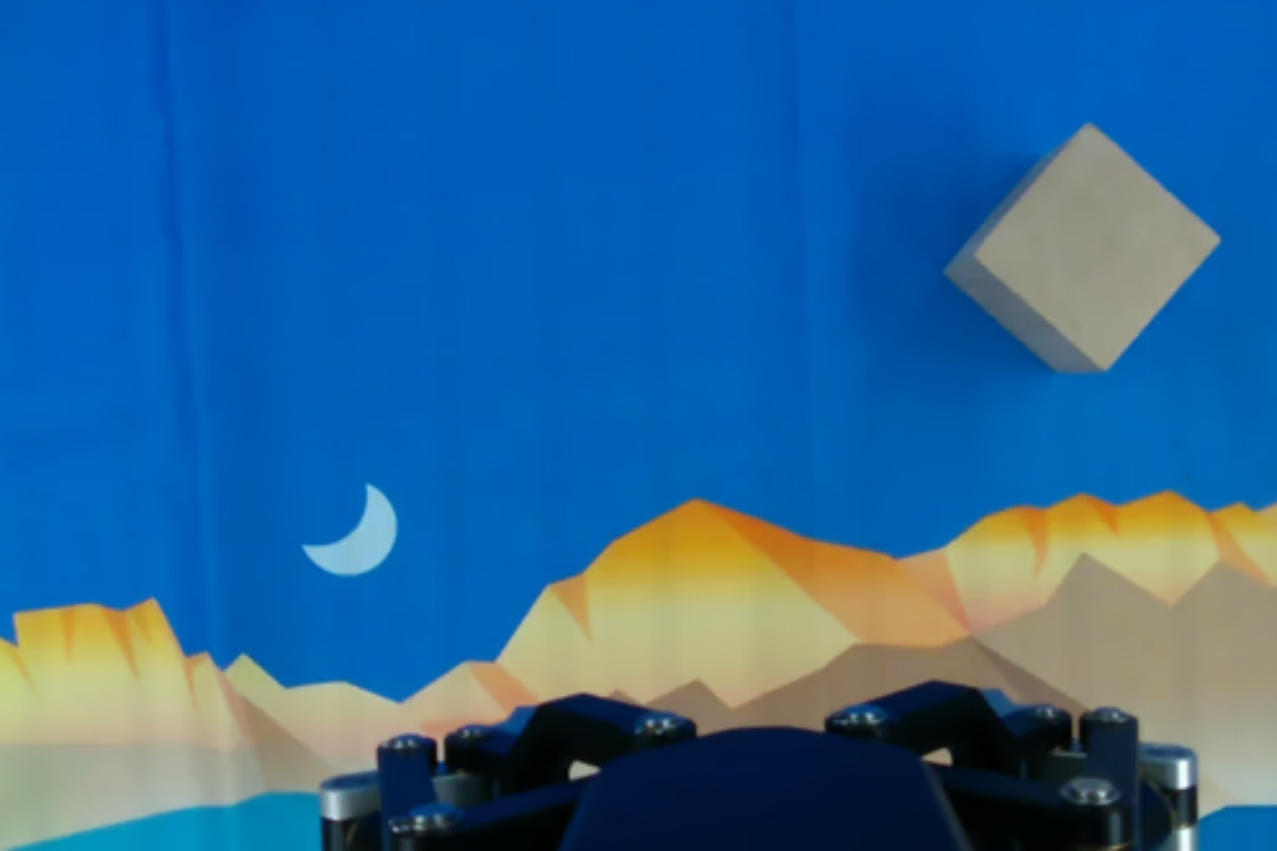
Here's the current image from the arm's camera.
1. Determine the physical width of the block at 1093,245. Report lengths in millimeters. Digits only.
62
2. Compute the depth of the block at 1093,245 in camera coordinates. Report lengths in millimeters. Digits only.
386
